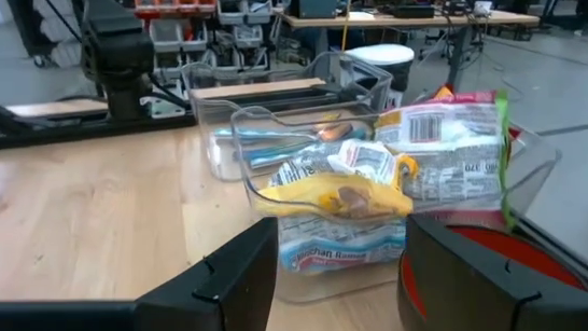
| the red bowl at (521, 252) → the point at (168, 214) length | 323 mm. |
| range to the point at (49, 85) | 3016 mm. |
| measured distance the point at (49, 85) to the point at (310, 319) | 3546 mm. |
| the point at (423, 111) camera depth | 331 mm. |
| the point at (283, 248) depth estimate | 260 mm. |
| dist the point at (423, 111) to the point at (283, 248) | 189 mm. |
